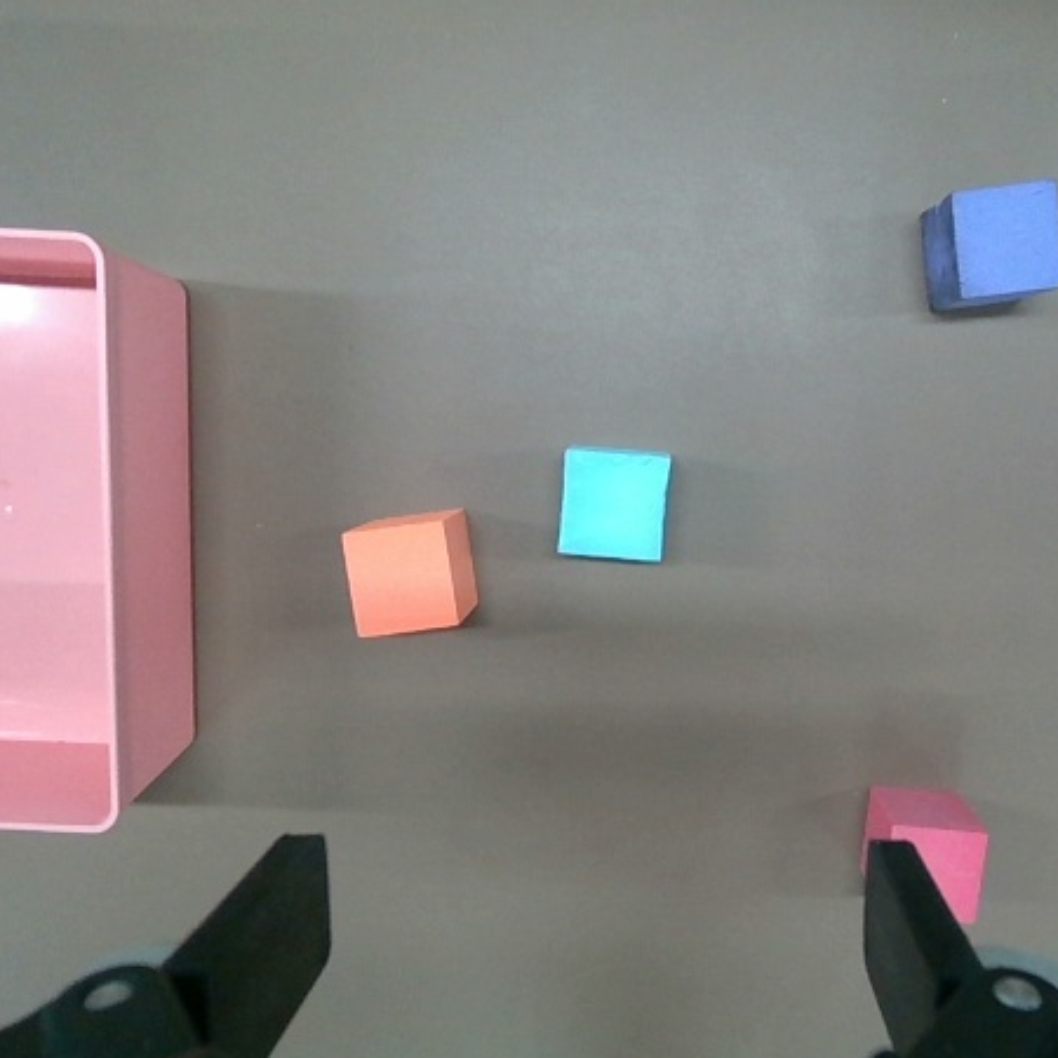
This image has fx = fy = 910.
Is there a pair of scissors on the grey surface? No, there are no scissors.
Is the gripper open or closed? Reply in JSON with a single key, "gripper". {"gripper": "open"}
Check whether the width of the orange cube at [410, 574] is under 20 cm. Yes.
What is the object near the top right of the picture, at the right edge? It is a blue cube-shaped block.
